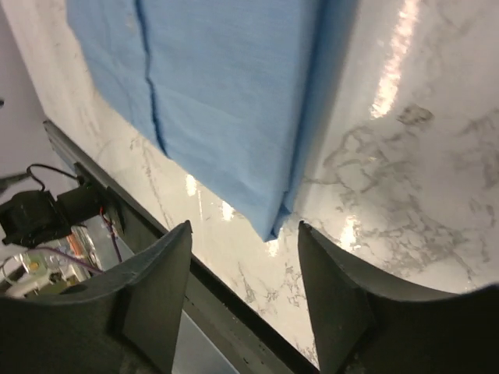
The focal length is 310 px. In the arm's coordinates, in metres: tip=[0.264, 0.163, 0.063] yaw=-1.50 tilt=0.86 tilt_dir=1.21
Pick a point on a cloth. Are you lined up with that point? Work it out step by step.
Cloth: pixel (214, 78)
Where the gripper would land if lowered vertically: (308, 191)
Error right in the picture ~ -0.049 m
Error up in the picture ~ 0.062 m
Picture right, in the arm's axes = (cos(yaw), sin(yaw)) = (cos(-1.50), sin(-1.50)) = (0.071, -0.997)
Picture up, in the arm's axes = (-sin(yaw), cos(yaw)) = (0.997, 0.071)
Move = error right * picture right + error up * picture up = -0.049 * (0.071, -0.997) + 0.062 * (0.997, 0.071) = (0.058, 0.053) m
Goal = tip + move = (0.264, 0.163) + (0.058, 0.053) = (0.322, 0.216) m
Distance to move = sqrt(0.058**2 + 0.053**2) = 0.079 m
Lined up (within 0.02 m)? 0.079 >= 0.02, so no
